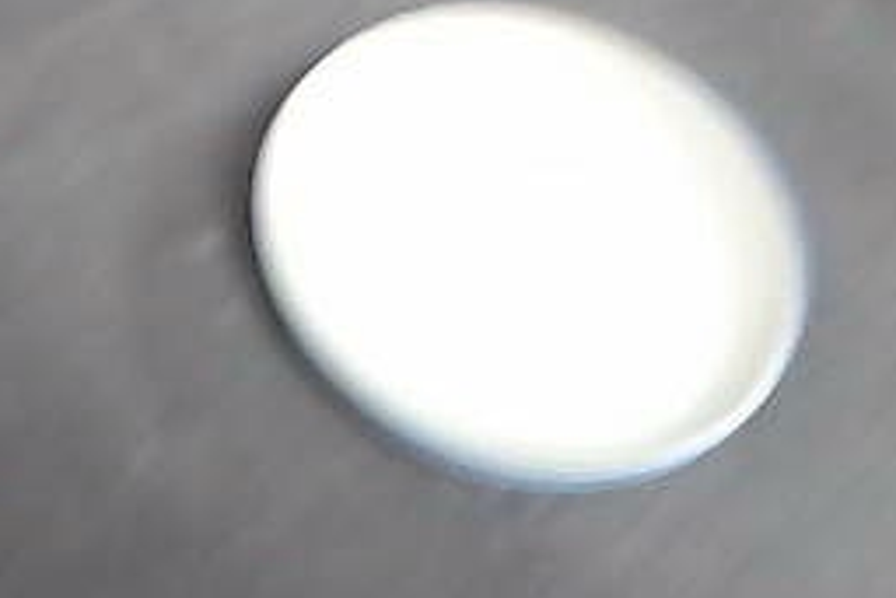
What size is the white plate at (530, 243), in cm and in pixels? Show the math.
Real size ≈ 20.7 cm
Edges: (294, 87), (760, 398)
Size in pixels = sqrt((760 - 294)^2 + (398 - 87)^2) = 560 px
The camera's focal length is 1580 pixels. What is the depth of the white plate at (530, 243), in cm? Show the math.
Depth = focal length * real size / size in pixels = 1580 * 20.7 / 560 = 58.4 cm
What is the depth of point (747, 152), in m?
0.625
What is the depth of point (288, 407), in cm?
56.1
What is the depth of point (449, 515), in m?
0.551
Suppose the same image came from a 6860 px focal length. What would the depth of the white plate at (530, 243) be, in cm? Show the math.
Depth = focal length * real size / size in pixels = 6860 * 20.7 / 560 = 253.6 cm
